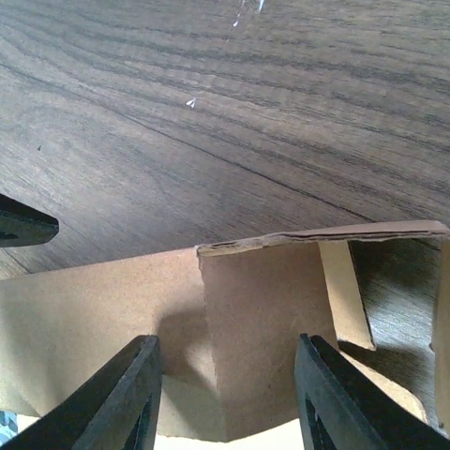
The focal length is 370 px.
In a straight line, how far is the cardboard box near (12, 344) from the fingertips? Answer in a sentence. The gap from the gripper tips to the cardboard box near (12, 344) is around 84 mm.
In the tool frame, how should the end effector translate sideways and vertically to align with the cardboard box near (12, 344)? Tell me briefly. Go 77 mm to the left and 22 mm down.
